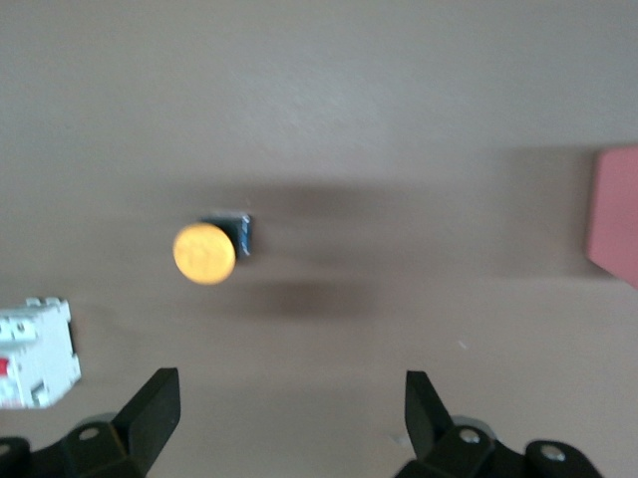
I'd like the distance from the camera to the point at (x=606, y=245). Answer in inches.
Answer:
12.0
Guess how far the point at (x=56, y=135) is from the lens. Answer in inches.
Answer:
11.9
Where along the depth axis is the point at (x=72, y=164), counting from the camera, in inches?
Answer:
12.1
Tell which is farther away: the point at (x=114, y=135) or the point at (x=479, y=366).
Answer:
point at (x=479, y=366)
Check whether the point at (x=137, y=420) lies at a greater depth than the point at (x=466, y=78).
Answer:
no
